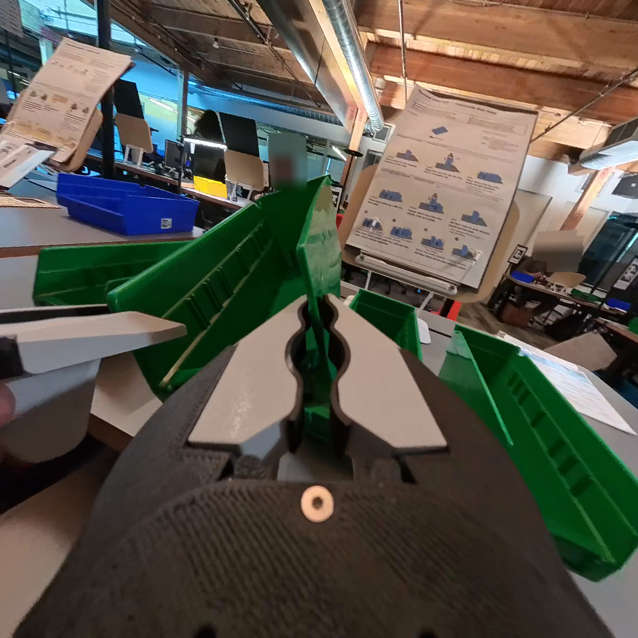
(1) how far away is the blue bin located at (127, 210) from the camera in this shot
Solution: 67.2 centimetres
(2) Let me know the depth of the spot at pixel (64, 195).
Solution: 69.1 centimetres
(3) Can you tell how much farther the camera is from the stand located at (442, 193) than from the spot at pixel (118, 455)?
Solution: 21.6 centimetres
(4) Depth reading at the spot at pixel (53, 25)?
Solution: 439.2 centimetres
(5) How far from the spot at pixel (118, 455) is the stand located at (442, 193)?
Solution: 72.2 centimetres
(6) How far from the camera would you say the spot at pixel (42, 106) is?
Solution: 88.9 centimetres
